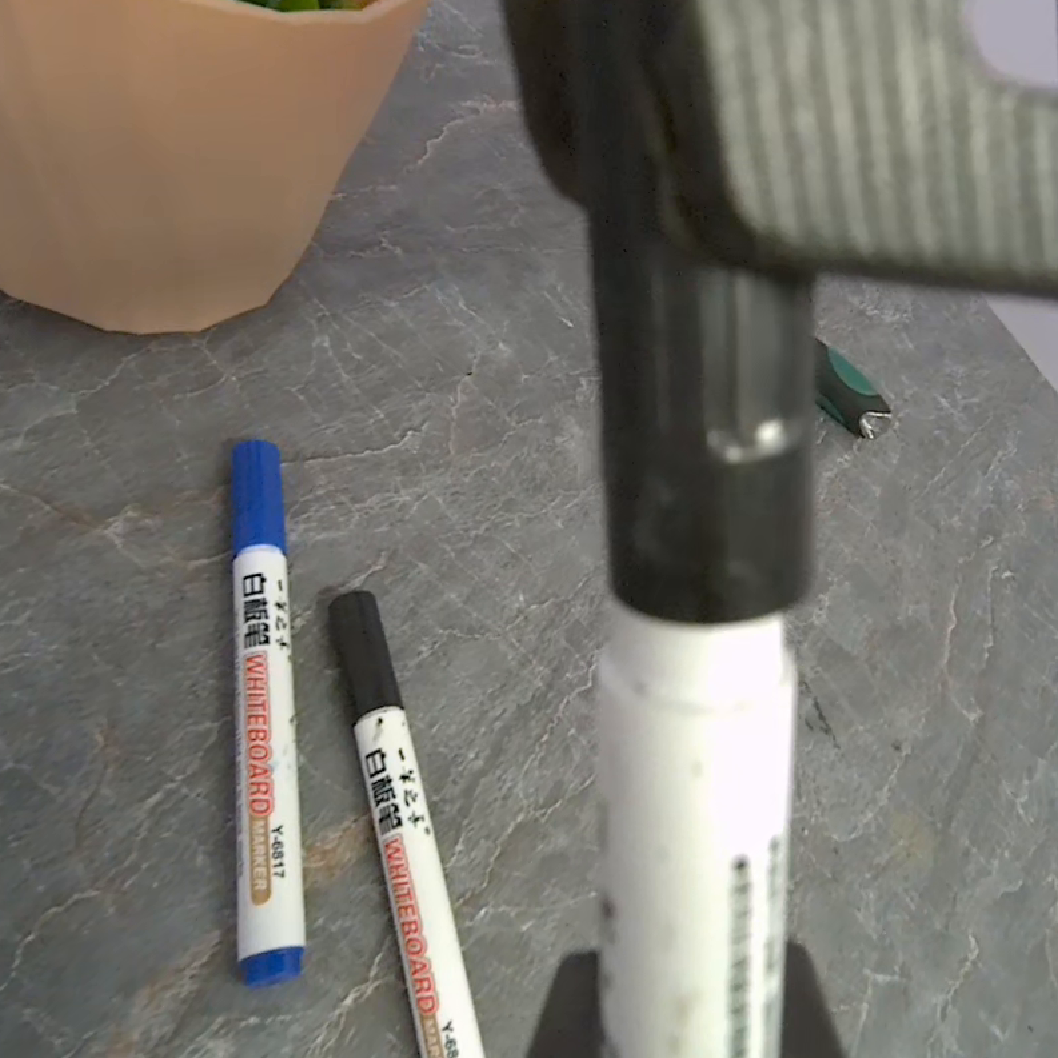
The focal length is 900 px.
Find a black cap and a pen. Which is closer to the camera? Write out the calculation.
Black cap: pixel (355, 625), depth ≈ 25.4 cm
Pen: pixel (266, 697), depth ≈ 23.1 cm
Comparison: 23.1 < 25.4
Closer to the camera: pen
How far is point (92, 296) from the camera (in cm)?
25.6
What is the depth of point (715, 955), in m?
0.059
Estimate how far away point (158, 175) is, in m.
0.221
